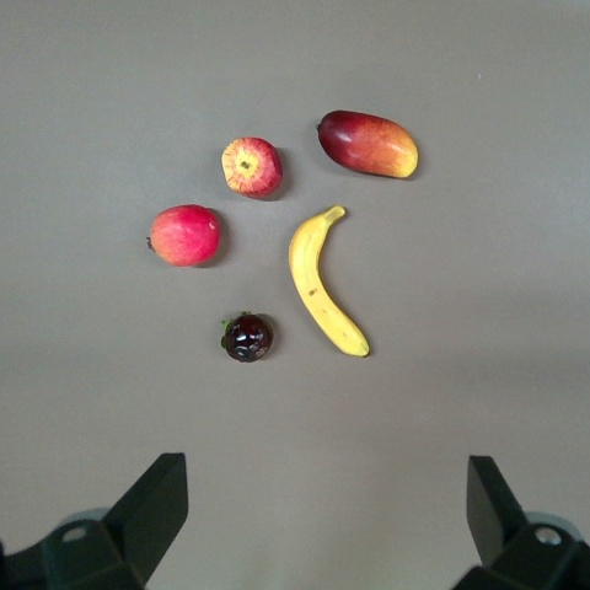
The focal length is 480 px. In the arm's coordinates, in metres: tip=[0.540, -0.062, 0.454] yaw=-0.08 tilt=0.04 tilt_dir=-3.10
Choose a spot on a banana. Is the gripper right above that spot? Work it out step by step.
Banana: pixel (343, 332)
Going straight down, the gripper lands at: (364, 315)
Offset right in the image ~ -0.024 m
Offset up in the image ~ -0.017 m
Image right, in the arm's axes = (cos(yaw), sin(yaw)) = (cos(-0.08), sin(-0.08)) = (0.997, -0.080)
Image up, in the arm's axes = (-sin(yaw), cos(yaw)) = (0.080, 0.997)
Move = offset right * image right + offset up * image up = -0.024 * (0.997, -0.080) + (-0.017) * (0.080, 0.997) = (-0.025, -0.015) m
Target = tip + move = (0.540, -0.062) + (-0.025, -0.015) = (0.515, -0.077) m
Length of the move = sqrt((-0.025)**2 + (-0.015)**2) = 0.029 m
Lined up (within 0.02 m)? 0.029 >= 0.02, so no
